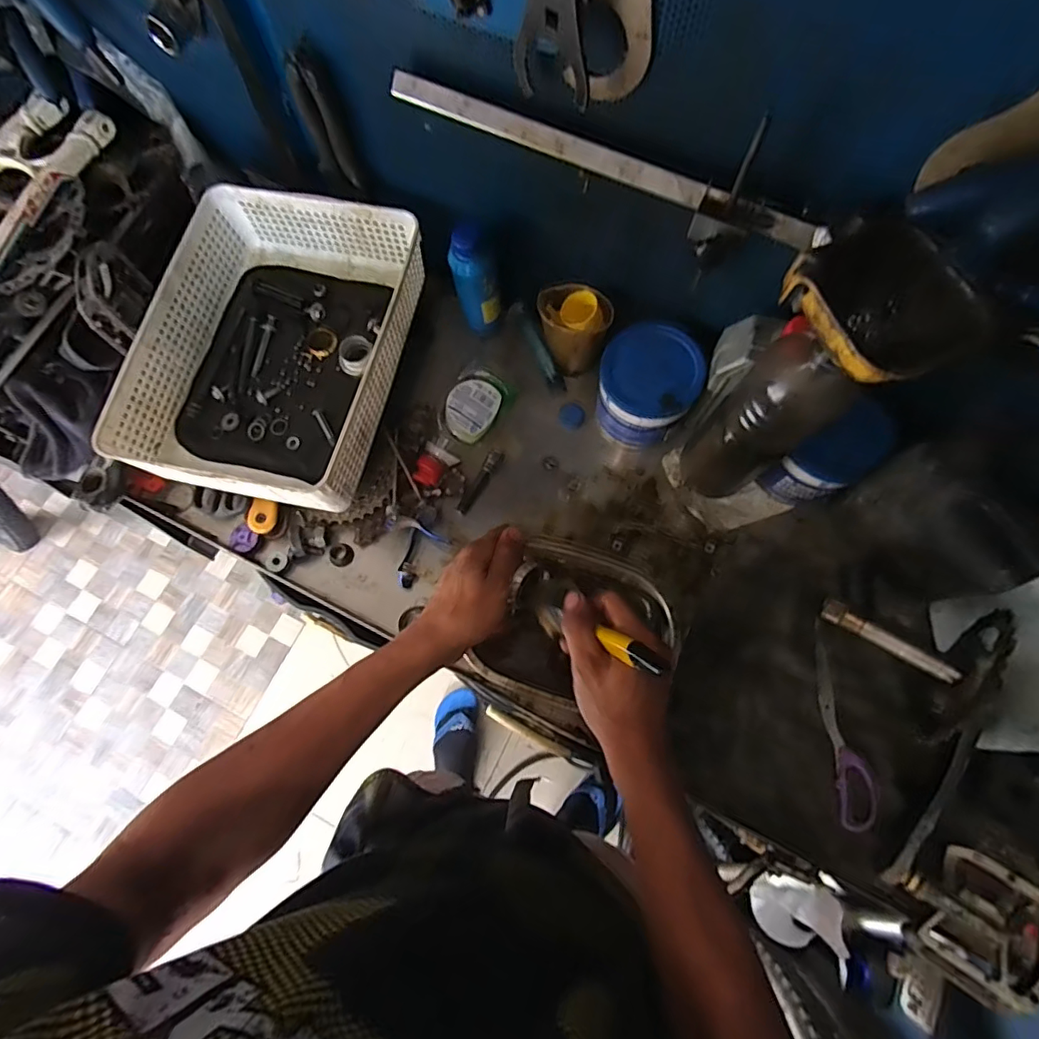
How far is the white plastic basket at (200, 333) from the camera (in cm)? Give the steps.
Edge pixels: (308, 194), (212, 490)
Physical span across the line of sight ≈ 33.7 cm
Apparent span = √((308 − 212)² + (490 − 194)²) = 311 px
Focal length ≈ 550 px
Depth = focal length × physical span / apparent span = 550 × 33.7 / 311 = 59.6 cm
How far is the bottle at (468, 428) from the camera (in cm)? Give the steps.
Edge pixels: (485, 370), (426, 489)
Physical span across the line of sight ≈ 15.1 cm
Apparent span = √((485 − 426)² + (489 − 370)²) = 133 px
Depth = focal length × physical span / apparent span = 550 × 15.1 / 133 = 62.4 cm
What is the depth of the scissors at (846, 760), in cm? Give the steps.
Edge pixels: (822, 623), (861, 833)
Physical span across the line of sight ≈ 21.0 cm
Apparent span = √((861 − 822)² + (833 − 623)²) = 214 px
Depth = focal length × physical span / apparent span = 550 × 21.0 / 214 = 54.0 cm
